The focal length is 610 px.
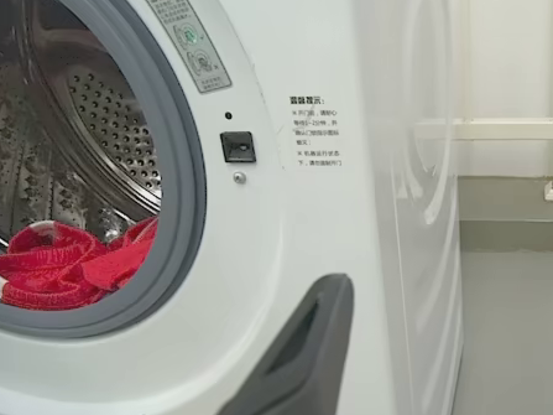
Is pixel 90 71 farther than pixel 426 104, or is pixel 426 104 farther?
pixel 90 71

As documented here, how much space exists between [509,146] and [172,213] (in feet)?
3.56

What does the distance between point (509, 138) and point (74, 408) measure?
3.300 ft

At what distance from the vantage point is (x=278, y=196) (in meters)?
0.44

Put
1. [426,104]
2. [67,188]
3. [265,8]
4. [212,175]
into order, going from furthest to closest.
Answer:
[67,188] → [426,104] → [212,175] → [265,8]

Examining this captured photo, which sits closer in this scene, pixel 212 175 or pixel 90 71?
pixel 212 175

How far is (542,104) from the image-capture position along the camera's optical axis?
50.48 inches

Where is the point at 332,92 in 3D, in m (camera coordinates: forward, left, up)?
(0.382, -0.033, 0.071)

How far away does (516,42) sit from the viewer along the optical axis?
1.27 metres

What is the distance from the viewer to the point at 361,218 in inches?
16.03

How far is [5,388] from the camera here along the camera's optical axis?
24.41 inches

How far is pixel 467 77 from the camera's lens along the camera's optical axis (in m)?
1.32

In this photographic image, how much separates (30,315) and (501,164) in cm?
110.5

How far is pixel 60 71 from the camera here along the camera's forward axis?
92.2cm

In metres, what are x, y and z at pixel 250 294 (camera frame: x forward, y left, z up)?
(0.483, 0.020, -0.066)

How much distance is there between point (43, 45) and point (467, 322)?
2.422ft

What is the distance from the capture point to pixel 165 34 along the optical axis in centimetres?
43.0

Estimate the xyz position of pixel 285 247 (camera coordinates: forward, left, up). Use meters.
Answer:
(0.438, -0.005, -0.028)

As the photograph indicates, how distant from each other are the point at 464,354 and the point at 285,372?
0.90 meters

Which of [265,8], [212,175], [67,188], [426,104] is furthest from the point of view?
[67,188]

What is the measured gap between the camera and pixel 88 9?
0.44 m

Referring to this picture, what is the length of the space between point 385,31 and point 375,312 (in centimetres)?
19.6

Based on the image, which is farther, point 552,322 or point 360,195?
point 552,322
